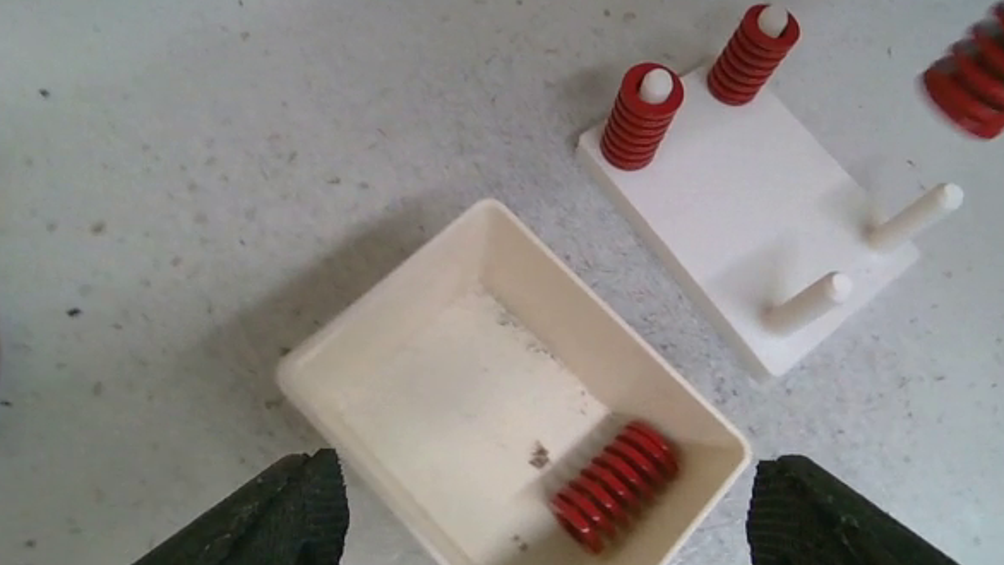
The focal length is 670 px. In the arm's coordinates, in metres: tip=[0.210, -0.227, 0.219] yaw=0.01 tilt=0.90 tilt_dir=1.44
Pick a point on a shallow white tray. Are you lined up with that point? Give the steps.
Shallow white tray: pixel (480, 358)
Where the gripper would land if lowered vertically: (476, 548)
Gap right in the picture ≈ -0.001 m
Gap up in the picture ≈ 0.083 m
Picture right, in the arm's axes = (cos(yaw), sin(yaw)) = (cos(0.01), sin(0.01)) = (1.000, 0.010)
Picture up, in the arm's axes = (-sin(yaw), cos(yaw)) = (-0.010, 1.000)
Move = gap right × picture right + gap up × picture up = -0.001 × (1.000, 0.010) + 0.083 × (-0.010, 1.000) = (-0.002, 0.083) m
Goal = tip + move = (0.210, -0.227) + (-0.002, 0.083) = (0.208, -0.144) m
Distance to move = √((-0.002)² + 0.083²) = 0.083 m
Lined up (within 0.02 m)? 0.083 ≥ 0.02, so no
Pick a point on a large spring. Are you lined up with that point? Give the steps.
Large spring: pixel (651, 93)
Where the gripper would land if lowered vertically: (476, 548)
Gap right in the picture ≈ 0.068 m
Gap up in the picture ≈ 0.189 m
Picture right, in the arm's axes = (cos(yaw), sin(yaw)) = (cos(0.01), sin(0.01)) = (1.000, 0.010)
Picture up, in the arm's axes = (-sin(yaw), cos(yaw)) = (-0.010, 1.000)
Move = gap right × picture right + gap up × picture up = 0.068 × (1.000, 0.010) + 0.189 × (-0.010, 1.000) = (0.066, 0.190) m
Goal = tip + move = (0.210, -0.227) + (0.066, 0.190) = (0.276, -0.037) m
Distance to move = √(0.066² + 0.190²) = 0.201 m
Lined up (within 0.02 m)? 0.201 ≥ 0.02, so no
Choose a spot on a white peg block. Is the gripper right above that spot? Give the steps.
White peg block: pixel (941, 201)
Where the gripper would land if lowered vertically: (476, 548)
Gap right in the picture ≈ 0.204 m
Gap up in the picture ≈ 0.145 m
Picture right, in the arm's axes = (cos(yaw), sin(yaw)) = (cos(0.01), sin(0.01)) = (1.000, 0.010)
Picture up, in the arm's axes = (-sin(yaw), cos(yaw)) = (-0.010, 1.000)
Move = gap right × picture right + gap up × picture up = 0.204 × (1.000, 0.010) + 0.145 × (-0.010, 1.000) = (0.203, 0.147) m
Goal = tip + move = (0.210, -0.227) + (0.203, 0.147) = (0.413, -0.080) m
Distance to move = √(0.203² + 0.147²) = 0.251 m
Lined up (within 0.02 m)? 0.251 ≥ 0.02, so no
